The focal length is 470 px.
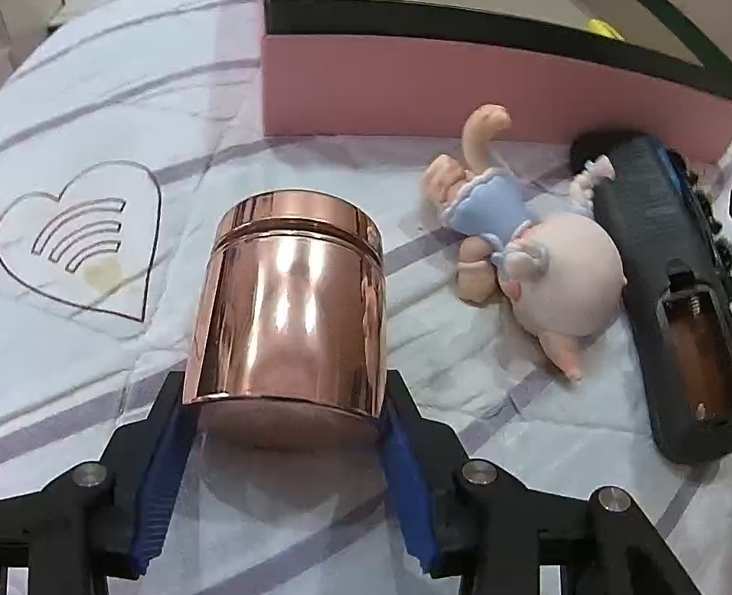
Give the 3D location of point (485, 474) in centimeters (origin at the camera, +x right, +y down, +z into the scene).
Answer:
(2.3, 3.3, 8.3)

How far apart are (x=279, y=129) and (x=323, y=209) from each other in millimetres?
83

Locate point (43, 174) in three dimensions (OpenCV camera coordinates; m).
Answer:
(-0.121, -0.046, 0.144)

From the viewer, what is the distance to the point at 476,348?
141mm

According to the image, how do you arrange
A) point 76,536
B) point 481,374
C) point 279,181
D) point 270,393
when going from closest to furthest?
point 76,536
point 270,393
point 481,374
point 279,181

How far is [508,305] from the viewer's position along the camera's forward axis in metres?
0.15

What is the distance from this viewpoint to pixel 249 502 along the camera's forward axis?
10.6cm

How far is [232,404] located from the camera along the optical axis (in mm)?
91

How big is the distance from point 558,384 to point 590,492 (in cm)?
3.6

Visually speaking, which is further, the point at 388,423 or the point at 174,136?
the point at 174,136

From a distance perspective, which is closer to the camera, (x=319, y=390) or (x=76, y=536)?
(x=76, y=536)

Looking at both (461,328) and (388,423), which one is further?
(461,328)

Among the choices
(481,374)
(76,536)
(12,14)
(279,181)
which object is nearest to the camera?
(76,536)

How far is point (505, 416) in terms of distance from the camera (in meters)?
0.13

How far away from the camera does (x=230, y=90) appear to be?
7.27 inches

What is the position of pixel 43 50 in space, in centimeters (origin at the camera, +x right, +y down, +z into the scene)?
(-17.9, -14.1, 19.5)

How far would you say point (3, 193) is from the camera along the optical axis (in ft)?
0.45

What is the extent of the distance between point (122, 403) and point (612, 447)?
0.480ft

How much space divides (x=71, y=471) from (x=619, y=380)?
0.16 meters

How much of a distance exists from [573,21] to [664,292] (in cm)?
25.8

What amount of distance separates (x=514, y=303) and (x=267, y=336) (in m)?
0.08

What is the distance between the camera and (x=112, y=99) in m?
0.17

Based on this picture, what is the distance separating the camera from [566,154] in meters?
0.20
